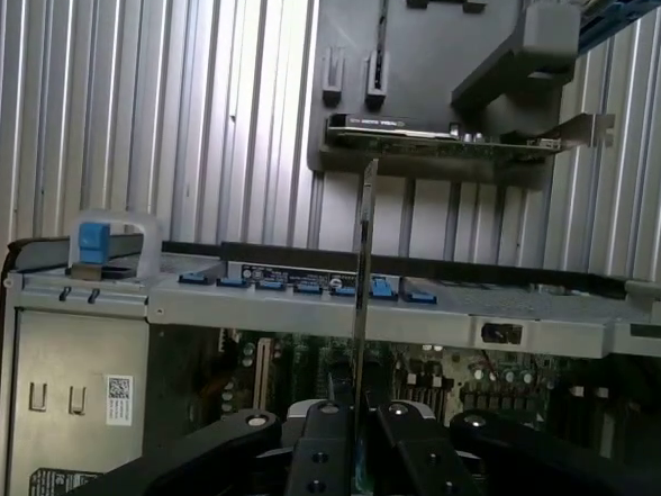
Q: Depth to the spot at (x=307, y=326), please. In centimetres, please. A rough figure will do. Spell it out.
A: twenty-one centimetres
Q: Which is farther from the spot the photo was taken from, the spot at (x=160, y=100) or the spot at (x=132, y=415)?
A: the spot at (x=160, y=100)
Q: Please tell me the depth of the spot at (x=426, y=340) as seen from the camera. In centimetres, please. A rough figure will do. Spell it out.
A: twenty-two centimetres
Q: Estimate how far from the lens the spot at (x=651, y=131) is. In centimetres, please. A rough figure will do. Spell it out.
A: thirty-nine centimetres
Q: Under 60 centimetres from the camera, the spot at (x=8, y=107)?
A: yes
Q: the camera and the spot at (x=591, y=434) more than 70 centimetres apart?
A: no
